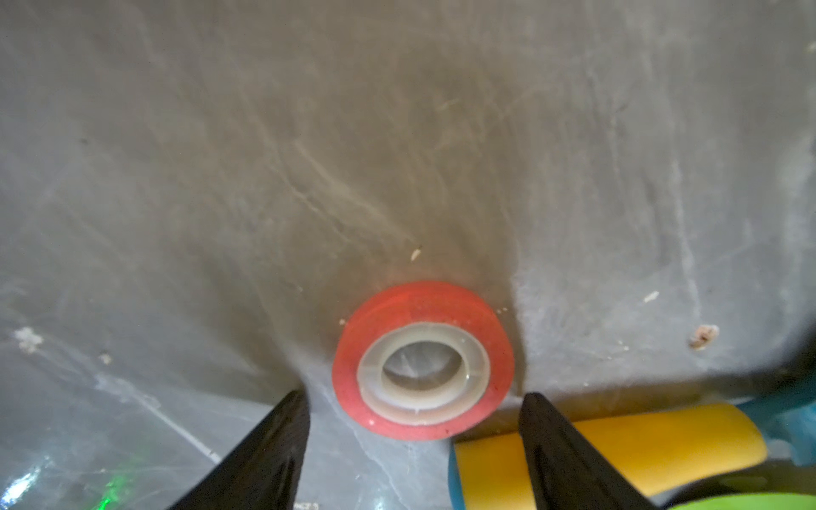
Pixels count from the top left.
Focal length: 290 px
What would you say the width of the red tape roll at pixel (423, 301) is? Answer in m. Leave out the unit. 0.053
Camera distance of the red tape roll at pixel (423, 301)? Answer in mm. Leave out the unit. 79
